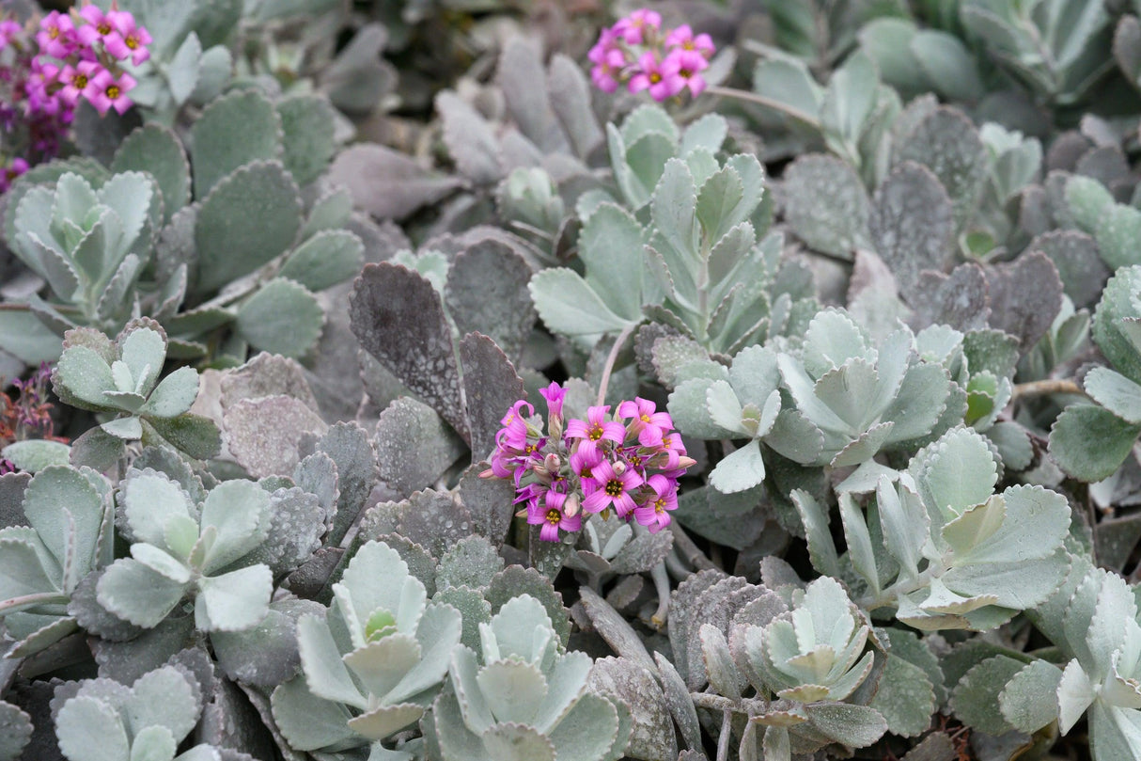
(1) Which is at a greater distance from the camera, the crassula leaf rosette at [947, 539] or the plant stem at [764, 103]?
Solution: The plant stem
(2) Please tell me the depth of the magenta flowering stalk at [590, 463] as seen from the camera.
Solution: 41.0 centimeters
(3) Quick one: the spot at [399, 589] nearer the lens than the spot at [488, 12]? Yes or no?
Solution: Yes
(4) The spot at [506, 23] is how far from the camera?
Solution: 76.9 centimeters
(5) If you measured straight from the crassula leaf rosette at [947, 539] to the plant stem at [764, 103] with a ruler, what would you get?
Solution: 23.0 centimeters
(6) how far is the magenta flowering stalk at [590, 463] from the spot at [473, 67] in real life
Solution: 39.1 centimeters
